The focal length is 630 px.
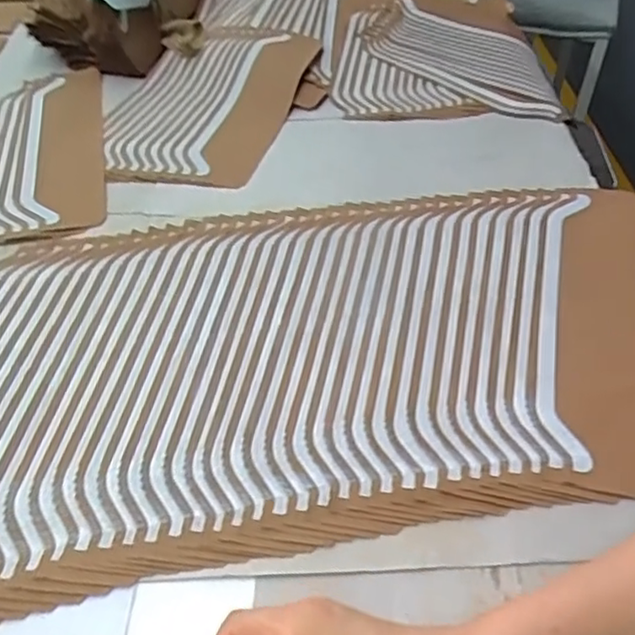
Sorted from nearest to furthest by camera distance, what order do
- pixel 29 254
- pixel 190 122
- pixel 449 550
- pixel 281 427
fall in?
1. pixel 449 550
2. pixel 281 427
3. pixel 29 254
4. pixel 190 122

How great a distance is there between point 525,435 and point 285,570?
222 mm

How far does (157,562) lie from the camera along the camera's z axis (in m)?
0.450

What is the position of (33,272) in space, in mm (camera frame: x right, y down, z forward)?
(-303, -48, 675)

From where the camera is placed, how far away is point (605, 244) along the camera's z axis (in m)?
0.755

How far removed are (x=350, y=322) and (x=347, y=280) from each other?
7.1cm

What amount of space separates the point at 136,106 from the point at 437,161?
495mm

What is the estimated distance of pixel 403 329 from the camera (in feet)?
2.005

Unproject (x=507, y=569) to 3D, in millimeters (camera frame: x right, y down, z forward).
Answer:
(133, 176, 443)

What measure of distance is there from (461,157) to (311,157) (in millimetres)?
249

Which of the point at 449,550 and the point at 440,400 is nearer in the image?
the point at 449,550

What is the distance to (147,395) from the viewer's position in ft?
1.814

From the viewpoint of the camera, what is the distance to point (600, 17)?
1.939 metres

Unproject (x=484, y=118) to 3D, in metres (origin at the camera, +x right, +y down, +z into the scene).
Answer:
(0.248, -0.296, 0.940)

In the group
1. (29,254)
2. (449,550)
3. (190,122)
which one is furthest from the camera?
(190,122)

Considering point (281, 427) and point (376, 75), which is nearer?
point (281, 427)

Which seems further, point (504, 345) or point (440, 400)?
point (504, 345)

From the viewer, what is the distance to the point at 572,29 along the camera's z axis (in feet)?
6.466

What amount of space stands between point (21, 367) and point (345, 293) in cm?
32.1

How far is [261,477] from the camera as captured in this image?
0.496 meters

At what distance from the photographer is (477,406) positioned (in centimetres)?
54.4

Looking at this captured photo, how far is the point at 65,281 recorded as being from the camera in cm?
67.4

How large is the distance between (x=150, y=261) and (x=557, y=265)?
1.500 ft
